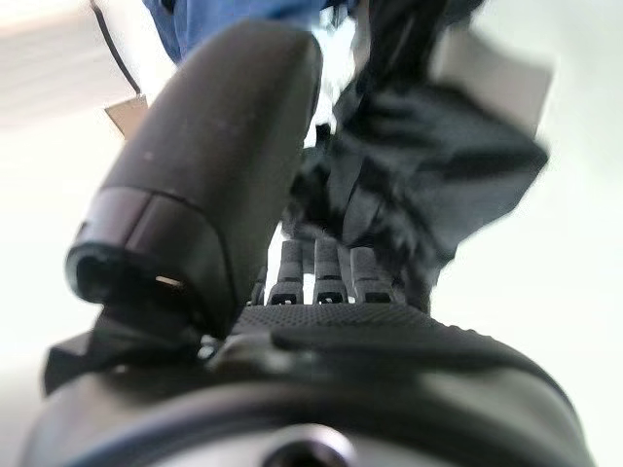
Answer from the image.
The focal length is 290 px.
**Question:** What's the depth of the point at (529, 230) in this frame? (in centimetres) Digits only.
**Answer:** 31.7

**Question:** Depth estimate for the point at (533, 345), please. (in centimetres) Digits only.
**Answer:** 36.2

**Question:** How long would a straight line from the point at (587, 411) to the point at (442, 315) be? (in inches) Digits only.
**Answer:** 7.6

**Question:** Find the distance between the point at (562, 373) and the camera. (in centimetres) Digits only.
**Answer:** 35.6

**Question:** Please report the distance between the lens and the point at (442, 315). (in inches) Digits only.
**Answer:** 16.6

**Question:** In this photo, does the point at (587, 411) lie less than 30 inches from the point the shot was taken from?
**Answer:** Yes

